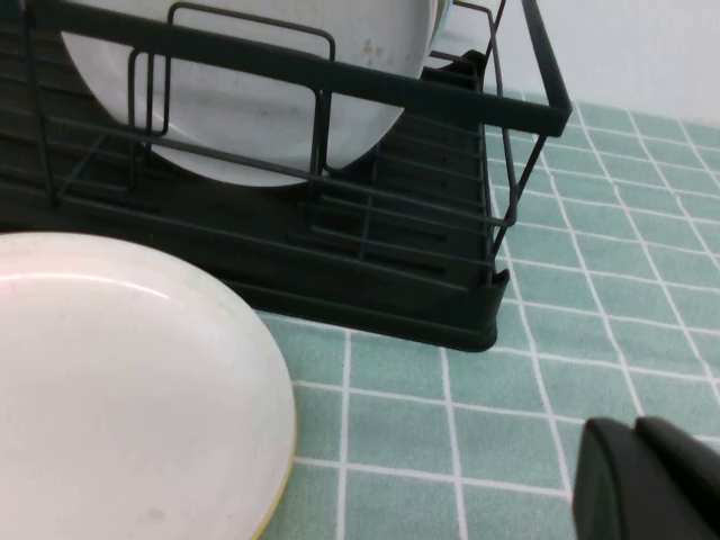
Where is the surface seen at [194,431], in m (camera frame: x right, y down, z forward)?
(-0.064, 0.063, 0.277)

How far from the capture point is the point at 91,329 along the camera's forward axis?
0.299 m

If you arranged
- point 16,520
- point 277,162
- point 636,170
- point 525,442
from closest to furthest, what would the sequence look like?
point 16,520
point 525,442
point 277,162
point 636,170

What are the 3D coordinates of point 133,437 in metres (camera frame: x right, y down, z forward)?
(-0.086, 0.063, 0.272)

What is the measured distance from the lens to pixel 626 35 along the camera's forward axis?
1.748 ft

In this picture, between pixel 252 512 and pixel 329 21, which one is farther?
pixel 329 21

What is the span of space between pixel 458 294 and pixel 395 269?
0.038m

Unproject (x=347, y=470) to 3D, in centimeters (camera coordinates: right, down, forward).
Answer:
(-0.2, 8.0, 28.2)

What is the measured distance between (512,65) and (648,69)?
0.108 m

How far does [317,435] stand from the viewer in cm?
29.2

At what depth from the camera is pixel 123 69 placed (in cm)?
37.2

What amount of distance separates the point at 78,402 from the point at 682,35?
50.7cm

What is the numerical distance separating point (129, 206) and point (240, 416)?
0.454 ft

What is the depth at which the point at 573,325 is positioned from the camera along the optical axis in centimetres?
37.4

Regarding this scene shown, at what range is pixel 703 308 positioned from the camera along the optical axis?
404 mm

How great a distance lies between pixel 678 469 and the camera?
0.093 meters

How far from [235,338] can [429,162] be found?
205mm

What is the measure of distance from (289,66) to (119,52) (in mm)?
165

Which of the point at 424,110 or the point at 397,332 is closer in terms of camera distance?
the point at 424,110

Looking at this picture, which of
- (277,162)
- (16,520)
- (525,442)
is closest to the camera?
(16,520)

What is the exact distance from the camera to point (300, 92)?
369 millimetres

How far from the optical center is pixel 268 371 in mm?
286

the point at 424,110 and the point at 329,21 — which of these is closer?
the point at 424,110
